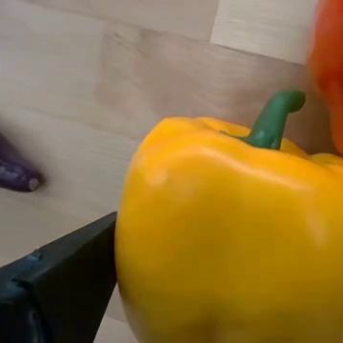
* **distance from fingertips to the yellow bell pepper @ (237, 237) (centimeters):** 4
